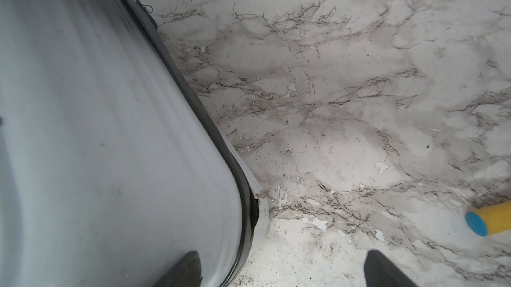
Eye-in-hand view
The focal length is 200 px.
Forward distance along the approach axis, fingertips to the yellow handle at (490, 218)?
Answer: approximately 9.5 cm
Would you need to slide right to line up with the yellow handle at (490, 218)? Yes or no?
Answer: yes
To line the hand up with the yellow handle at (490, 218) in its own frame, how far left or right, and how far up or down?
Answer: 22.3 cm to the right / 6.2 cm down
